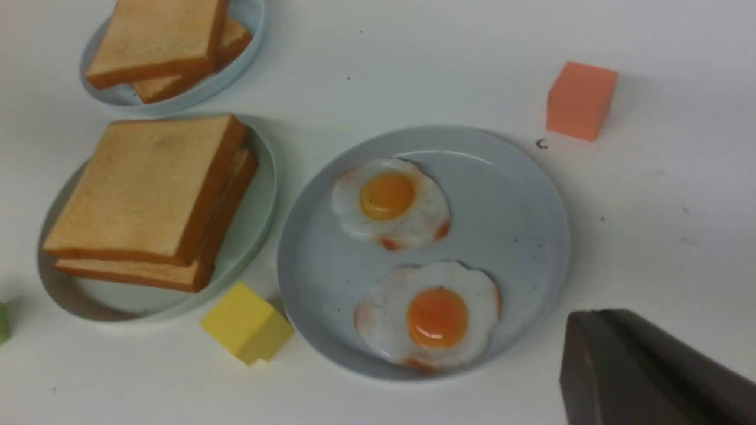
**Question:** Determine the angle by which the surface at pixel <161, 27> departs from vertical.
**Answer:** 88°

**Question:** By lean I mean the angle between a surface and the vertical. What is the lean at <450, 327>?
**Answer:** 80°

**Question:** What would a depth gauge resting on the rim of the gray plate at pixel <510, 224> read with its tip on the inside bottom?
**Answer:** 0.015 metres

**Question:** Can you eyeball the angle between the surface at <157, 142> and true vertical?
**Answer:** 84°

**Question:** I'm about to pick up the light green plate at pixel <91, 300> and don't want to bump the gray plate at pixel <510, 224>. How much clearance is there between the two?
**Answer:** 0.014 metres

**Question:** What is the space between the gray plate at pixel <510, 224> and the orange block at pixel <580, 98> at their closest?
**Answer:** 0.034 metres

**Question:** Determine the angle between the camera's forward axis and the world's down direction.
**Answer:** 35°

